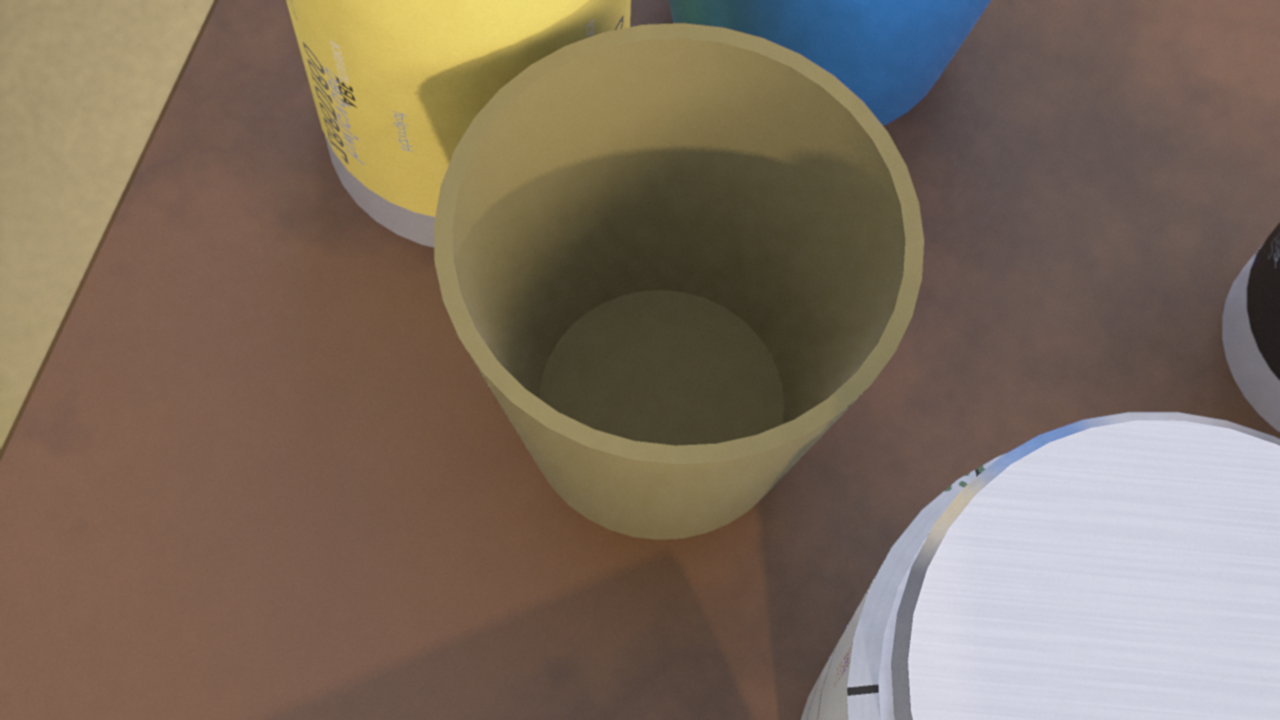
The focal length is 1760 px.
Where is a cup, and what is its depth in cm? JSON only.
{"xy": [676, 267], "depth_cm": 35.7}
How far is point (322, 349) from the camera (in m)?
0.36
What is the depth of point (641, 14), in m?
0.40
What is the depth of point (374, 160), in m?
0.34
